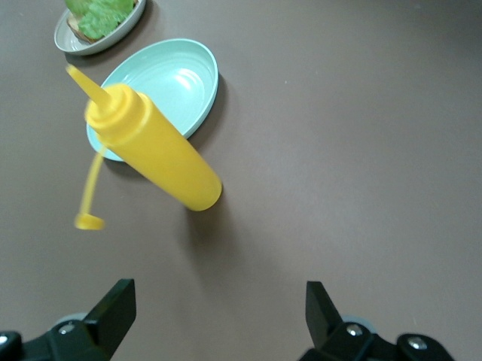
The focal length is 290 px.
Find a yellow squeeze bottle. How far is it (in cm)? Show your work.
Pixel: (131, 127)
Endpoints: (120, 156), (162, 114)
Size in pixels = sqrt((162 - 120)**2 + (156 - 114)**2) = 59 px
Real size ~ 4.3 cm
Distance = focal length * real size / size in pixels = 290 * 4.3 / 59 = 21.1 cm
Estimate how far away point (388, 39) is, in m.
0.327
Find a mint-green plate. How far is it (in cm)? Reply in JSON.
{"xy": [175, 71], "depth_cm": 41.6}
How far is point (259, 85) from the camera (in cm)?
36.1
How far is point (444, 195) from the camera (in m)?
0.240
